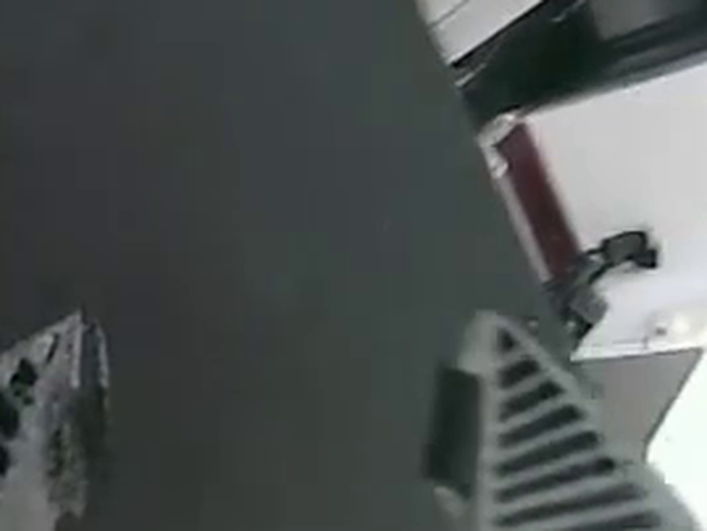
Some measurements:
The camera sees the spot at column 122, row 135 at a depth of 0.384 m.
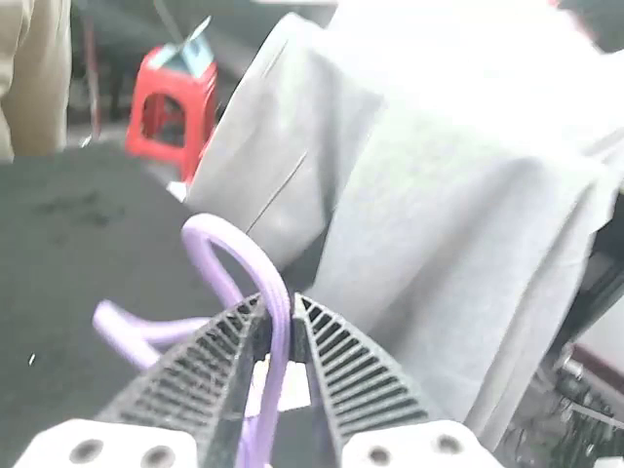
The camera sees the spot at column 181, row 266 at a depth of 0.539 m.
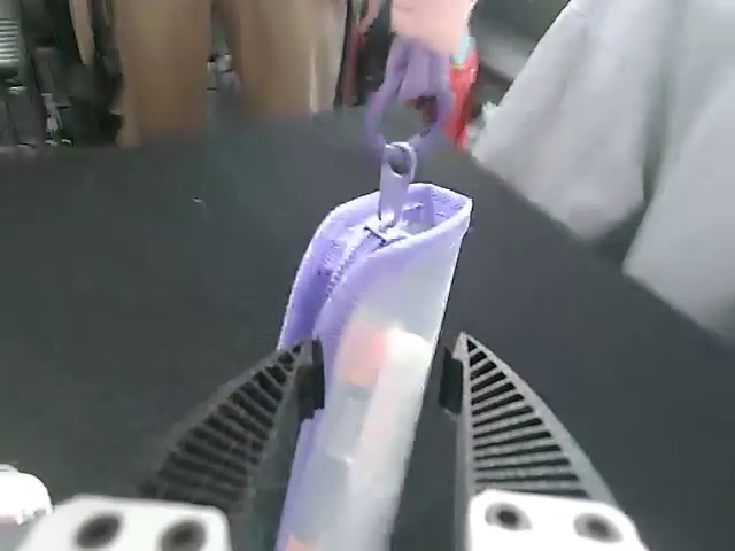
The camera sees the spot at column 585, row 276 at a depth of 0.508 m.
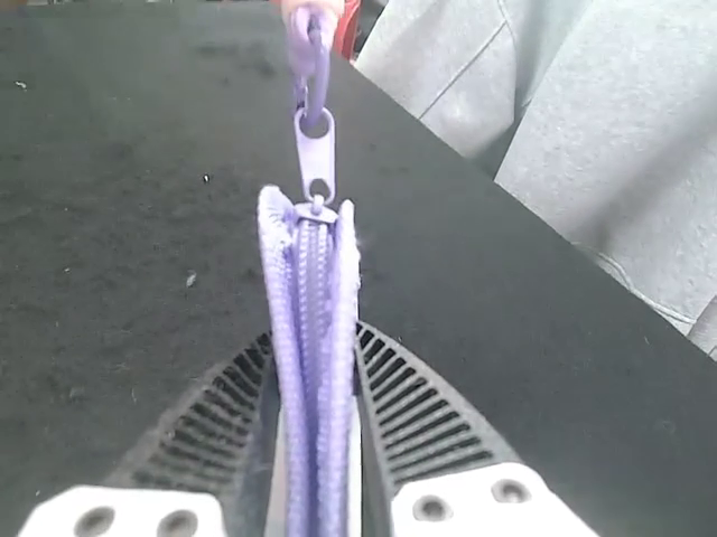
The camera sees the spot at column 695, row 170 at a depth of 0.547 m.
